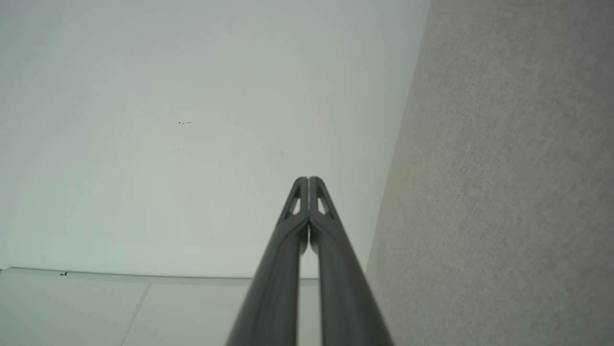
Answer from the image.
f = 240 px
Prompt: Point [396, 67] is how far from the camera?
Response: 51.4 cm

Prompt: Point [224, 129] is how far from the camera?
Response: 62.0 cm

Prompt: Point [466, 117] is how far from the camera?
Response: 20.1 cm

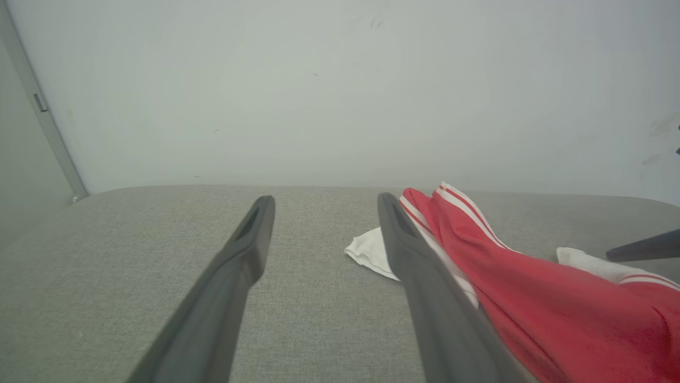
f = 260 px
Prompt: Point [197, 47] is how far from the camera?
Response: 47.4 cm

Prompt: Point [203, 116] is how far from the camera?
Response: 53.3 cm

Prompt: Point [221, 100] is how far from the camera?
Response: 51.9 cm

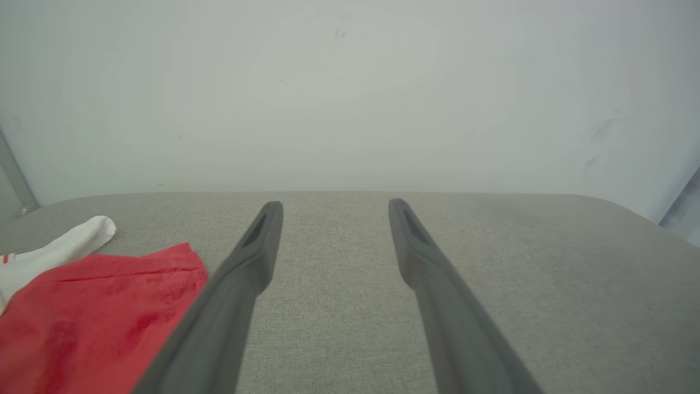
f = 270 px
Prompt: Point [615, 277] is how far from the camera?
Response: 32.0 cm

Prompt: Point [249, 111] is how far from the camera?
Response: 54.1 cm

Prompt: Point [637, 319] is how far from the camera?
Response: 26.7 cm

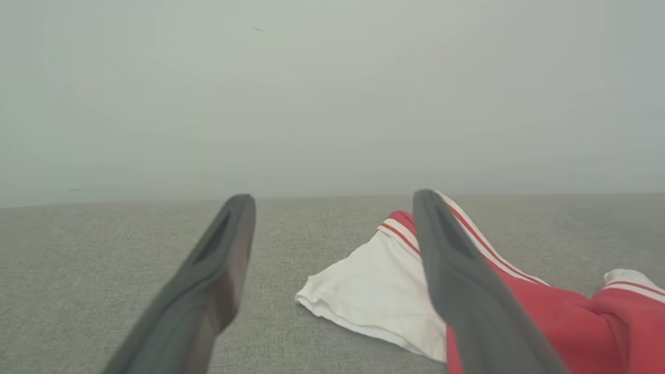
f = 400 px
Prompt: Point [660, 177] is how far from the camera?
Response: 68.3 cm

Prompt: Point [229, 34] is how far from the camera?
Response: 51.2 cm

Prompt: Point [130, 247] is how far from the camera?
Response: 35.8 cm

